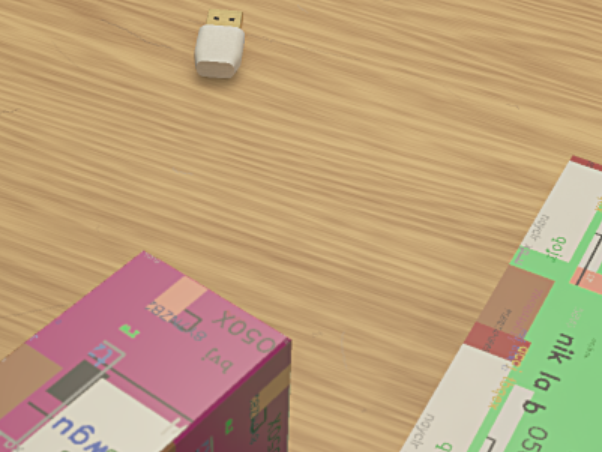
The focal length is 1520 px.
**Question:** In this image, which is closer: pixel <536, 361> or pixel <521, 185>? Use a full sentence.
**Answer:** Between pixel <536, 361> and pixel <521, 185>, the one more in the foreground is pixel <536, 361>.

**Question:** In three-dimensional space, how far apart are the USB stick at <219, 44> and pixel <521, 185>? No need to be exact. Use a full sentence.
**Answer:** A string stretched from the USB stick at <219, 44> to pixel <521, 185> would measure 11 cm.

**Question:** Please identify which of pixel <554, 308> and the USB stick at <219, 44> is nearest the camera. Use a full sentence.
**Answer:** Measured from the camera, the closer of pixel <554, 308> and the USB stick at <219, 44> is pixel <554, 308>.

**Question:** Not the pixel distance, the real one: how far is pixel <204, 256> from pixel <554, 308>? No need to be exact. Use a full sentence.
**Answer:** The distance of pixel <204, 256> from pixel <554, 308> is about 11 cm.

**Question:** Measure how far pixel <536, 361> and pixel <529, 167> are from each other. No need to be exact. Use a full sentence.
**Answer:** Measured point to point, pixel <536, 361> and pixel <529, 167> are 11 cm apart.

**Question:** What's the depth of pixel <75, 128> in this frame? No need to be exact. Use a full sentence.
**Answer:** Pixel <75, 128> has a depth from the camera of 50 cm.

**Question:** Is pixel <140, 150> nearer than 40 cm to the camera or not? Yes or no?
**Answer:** no

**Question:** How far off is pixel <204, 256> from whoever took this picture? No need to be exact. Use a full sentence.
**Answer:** The picture puts pixel <204, 256> at a depth of 46 cm.

